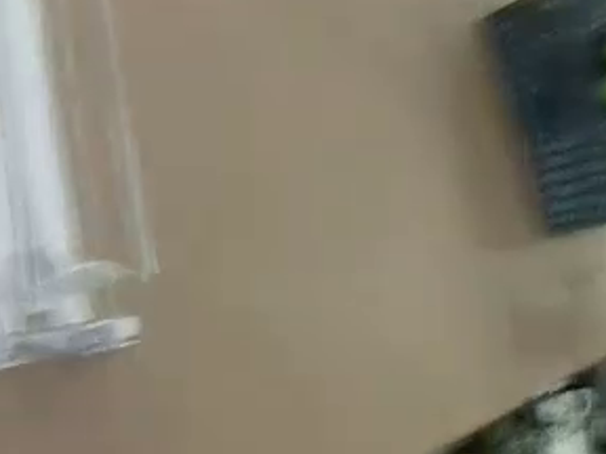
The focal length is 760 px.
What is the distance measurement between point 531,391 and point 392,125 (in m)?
0.325

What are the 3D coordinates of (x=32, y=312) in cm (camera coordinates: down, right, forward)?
(4.6, -15.4, 41.1)

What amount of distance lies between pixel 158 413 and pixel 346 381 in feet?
0.578

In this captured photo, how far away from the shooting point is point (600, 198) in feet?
2.704

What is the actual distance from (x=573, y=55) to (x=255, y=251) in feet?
1.648

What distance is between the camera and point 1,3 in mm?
446

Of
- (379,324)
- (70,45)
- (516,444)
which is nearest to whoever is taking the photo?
(70,45)

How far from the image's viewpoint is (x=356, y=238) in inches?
25.14

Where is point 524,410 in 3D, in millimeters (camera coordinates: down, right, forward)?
(244, 303, 979)

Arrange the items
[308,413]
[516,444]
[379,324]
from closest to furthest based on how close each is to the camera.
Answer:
[308,413] < [379,324] < [516,444]

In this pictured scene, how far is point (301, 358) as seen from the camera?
0.559 m

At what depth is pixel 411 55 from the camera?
0.771 metres

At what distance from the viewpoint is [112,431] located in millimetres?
437

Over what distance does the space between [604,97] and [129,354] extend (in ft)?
2.082

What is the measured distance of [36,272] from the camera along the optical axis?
1.376 ft

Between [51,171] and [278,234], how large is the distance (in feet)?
0.626

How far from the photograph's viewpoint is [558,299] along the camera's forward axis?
2.867 feet

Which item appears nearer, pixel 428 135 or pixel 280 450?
pixel 280 450

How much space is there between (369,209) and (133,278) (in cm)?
25.3

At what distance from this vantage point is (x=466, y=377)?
2.309 feet

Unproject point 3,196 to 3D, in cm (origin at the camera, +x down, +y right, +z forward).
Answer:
(-2.0, -17.3, 41.8)

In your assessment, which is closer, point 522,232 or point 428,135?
point 428,135
